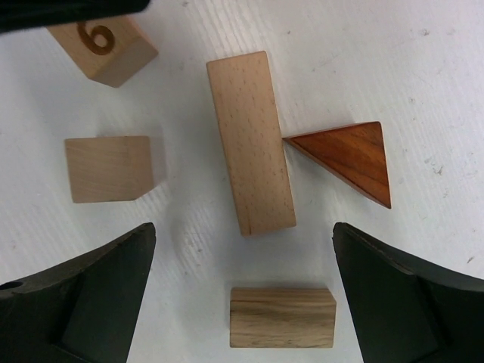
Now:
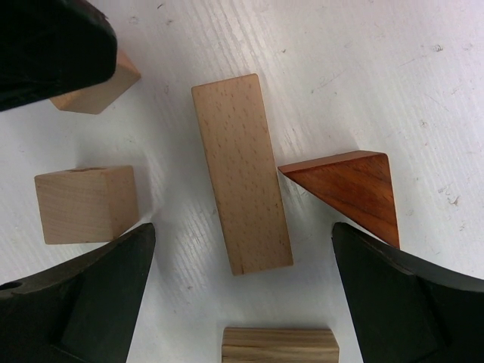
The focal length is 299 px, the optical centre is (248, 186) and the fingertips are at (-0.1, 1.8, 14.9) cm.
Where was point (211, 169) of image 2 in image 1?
[223, 136]
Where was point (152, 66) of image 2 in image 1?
[168, 44]
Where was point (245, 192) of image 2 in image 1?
[253, 158]
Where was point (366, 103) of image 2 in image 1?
[361, 81]
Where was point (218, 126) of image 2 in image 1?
[230, 98]
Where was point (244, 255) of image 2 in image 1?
[252, 217]
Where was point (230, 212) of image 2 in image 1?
[239, 176]
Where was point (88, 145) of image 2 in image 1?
[110, 116]
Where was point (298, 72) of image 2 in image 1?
[301, 51]
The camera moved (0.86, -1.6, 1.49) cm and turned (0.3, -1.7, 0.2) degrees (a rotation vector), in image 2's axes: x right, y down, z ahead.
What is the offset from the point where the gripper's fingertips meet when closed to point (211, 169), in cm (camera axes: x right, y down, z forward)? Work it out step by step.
In image 1: (223, 136)
Lens distortion: small
Without the rotation = (223, 136) rotated by (-0.3, 1.7, -0.2) degrees = (232, 138)
Shift in y = 138 − 169 = -31 px
Pixels from centre = 138 − 186 = -48 px
Depth = (focal length × move down − pixels from centre × move ahead) / shift = (299 × (-1.6) − (-48) × 1.49) / (-31) = (-478.4 − (-71.52)) / (-31) = -406.88 / (-31) = 13.1 cm
Right of the camera = (x − centre x) × depth / focal length = (211 − 248) × 13.1 / 299 = -1.6 cm
Down from the camera = (y − centre y) × depth / focal length = (169 − 186) × 13.1 / 299 = -0.7 cm
Offset = (right, down, depth) − fingertips = (-1.6, -0.7, 13.1) − (-0.1, 1.8, 14.9) = (-1.5, -2.5, -1.8) cm
Between the fingers? no
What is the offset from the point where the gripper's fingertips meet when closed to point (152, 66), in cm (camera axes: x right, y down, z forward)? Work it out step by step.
In image 1: (168, 44)
Lens distortion: small
Without the rotation = (168, 44) rotated by (-0.3, 1.7, -0.2) degrees = (177, 47)
Shift in x = 177 − 152 = 25 px
Pixels from centre = 177 − 248 = -71 px
Depth = (focal length × move right − pixels from centre × move ahead) / shift = (299 × 0.86 − (-71) × 1.49) / 25 = (257.14 − (-105.79)) / 25 = 362.93 / 25 = 14.5 cm
Right of the camera = (x − centre x) × depth / focal length = (152 − 248) × 14.5 / 299 = -4.7 cm
Down from the camera = (y − centre y) × depth / focal length = (66 − 186) × 14.5 / 299 = -5.8 cm
Offset = (right, down, depth) − fingertips = (-4.7, -5.8, 14.5) − (-0.1, 1.8, 14.9) = (-4.6, -7.6, -0.4) cm
Between the fingers? no
